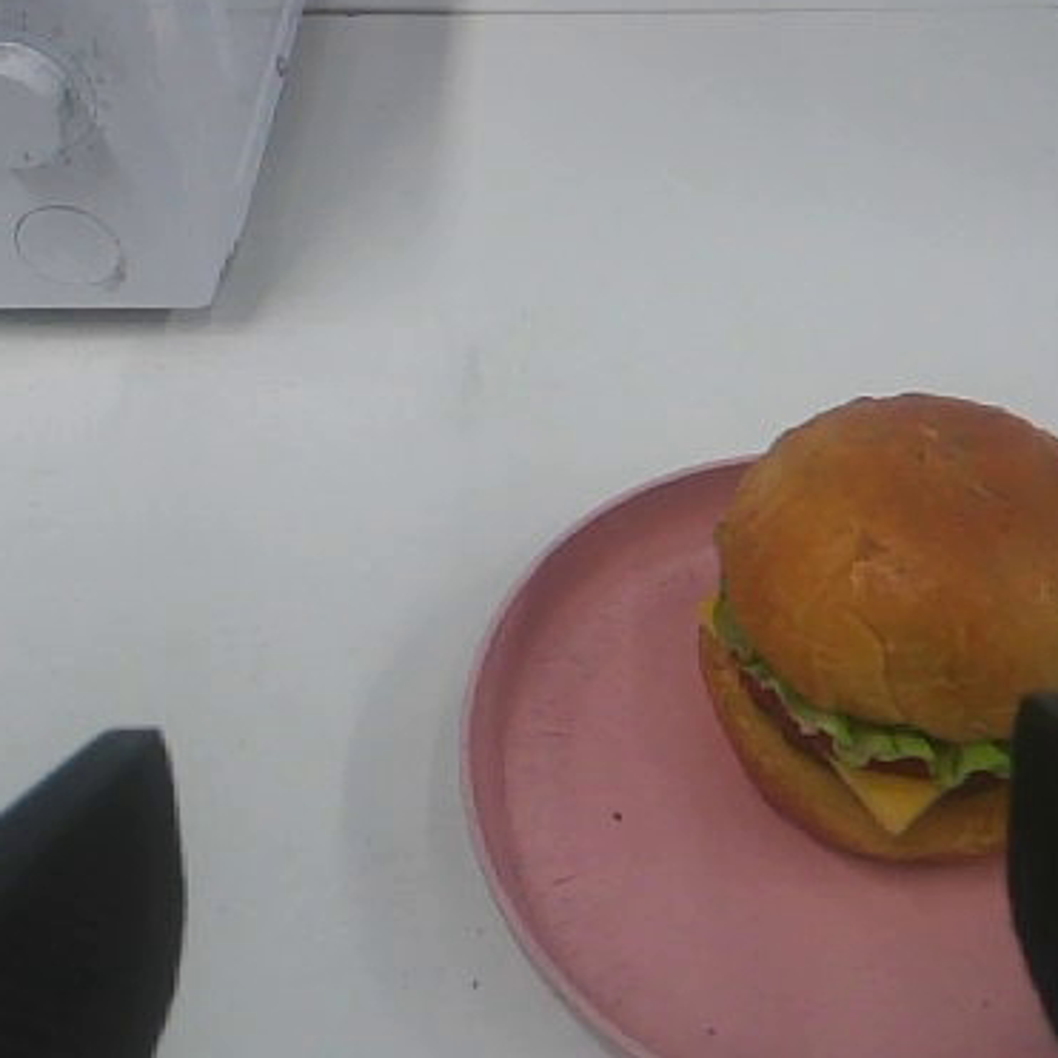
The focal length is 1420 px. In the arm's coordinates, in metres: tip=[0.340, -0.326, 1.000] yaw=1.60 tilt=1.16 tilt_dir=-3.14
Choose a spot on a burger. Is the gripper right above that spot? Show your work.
Burger: pixel (919, 617)
Going straight down, the gripper lands: below the image
Error right in the image ~ 0.088 m
Error up in the image ~ 0.151 m
Image right, in the arm's axes = (cos(yaw), sin(yaw)) = (cos(1.60), sin(1.60)) = (-0.029, 1.000)
Image up, in the arm's axes = (-sin(yaw), cos(yaw)) = (-1.000, -0.029)
Move = error right * image right + error up * image up = 0.088 * (-0.029, 1.000) + 0.151 * (-1.000, -0.029) = (-0.154, 0.084) m
Target = tip + move = (0.340, -0.326) + (-0.154, 0.084) = (0.186, -0.242) m
Length of the move = sqrt((-0.154)**2 + 0.084**2) = 0.175 m
Lined up (within 0.02 m)? 0.175 >= 0.02, so no
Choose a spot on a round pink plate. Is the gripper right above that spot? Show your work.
Round pink plate: pixel (634, 916)
Going straight down, the gripper lands: below the image
Error right in the image ~ 0.030 m
Error up in the image ~ 0.122 m
Image right, in the arm's axes = (cos(yaw), sin(yaw)) = (cos(1.60), sin(1.60)) = (-0.029, 1.000)
Image up, in the arm's axes = (-sin(yaw), cos(yaw)) = (-1.000, -0.029)
Move = error right * image right + error up * image up = 0.030 * (-0.029, 1.000) + 0.122 * (-1.000, -0.029) = (-0.123, 0.026) m
Target = tip + move = (0.340, -0.326) + (-0.123, 0.026) = (0.217, -0.300) m
Length of the move = sqrt((-0.123)**2 + 0.026**2) = 0.126 m
Lined up (within 0.02 m)? 0.126 >= 0.02, so no
